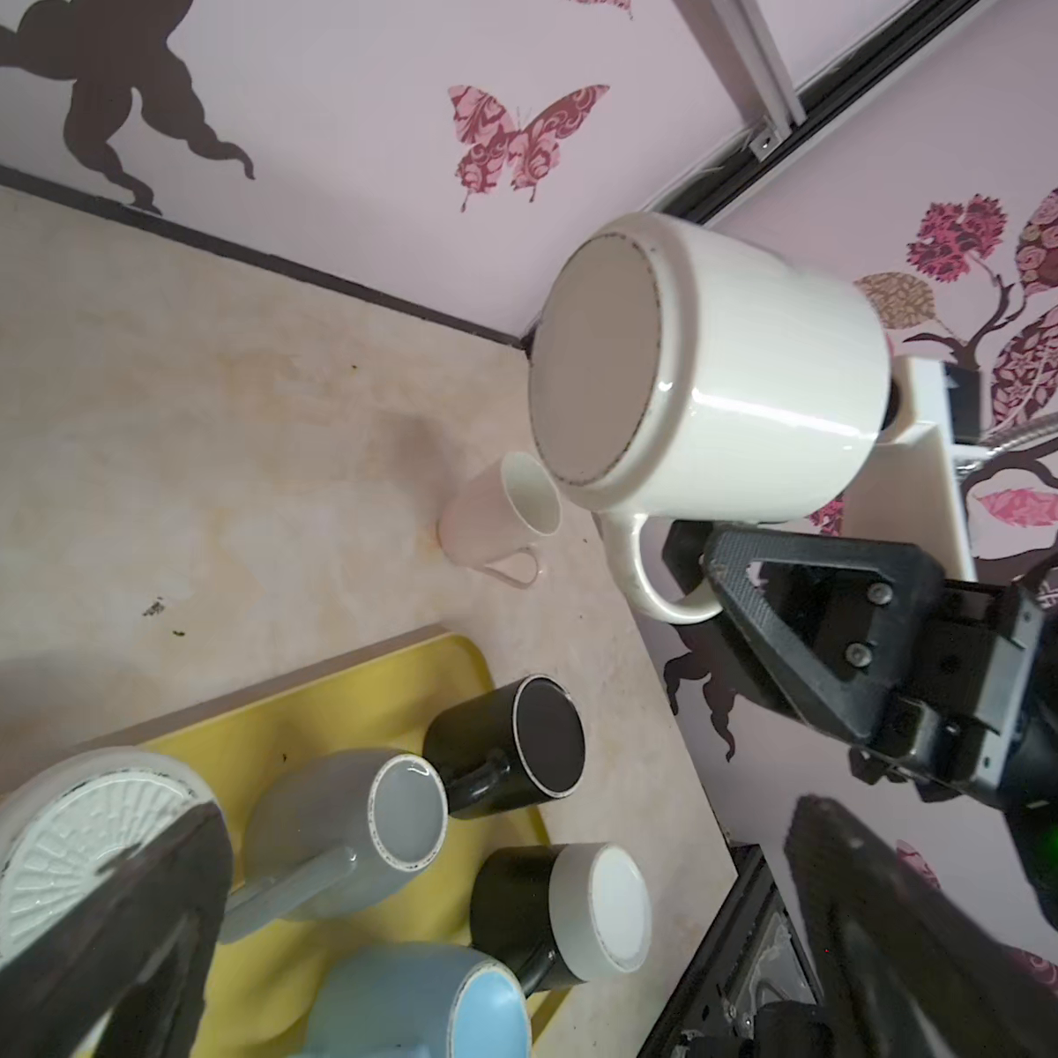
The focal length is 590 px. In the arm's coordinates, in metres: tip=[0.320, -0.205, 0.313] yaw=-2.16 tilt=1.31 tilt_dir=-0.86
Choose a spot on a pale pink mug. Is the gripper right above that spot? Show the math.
Pale pink mug: at (491, 514)
Where the gripper would land: (24, 986)
Offset right in the image ≈ 0.190 m
Offset up in the image ≈ 0.313 m
Image right, in the arm's axes = (cos(yaw), sin(yaw)) = (cos(-2.16), sin(-2.16)) = (-0.556, -0.831)
Image up, in the arm's axes = (-sin(yaw), cos(yaw)) = (0.831, -0.556)
Move = offset right · image right + offset up · image up = 0.190 · (-0.556, -0.831) + 0.313 · (0.831, -0.556) = (0.154, -0.332) m
New position = tip + move = (0.320, -0.205) + (0.154, -0.332) = (0.474, -0.537) m
Length of the move = √(0.154² + (-0.332)²) = 0.366 m
Lined up (within 0.02 m)? 0.366 ≥ 0.02, so no
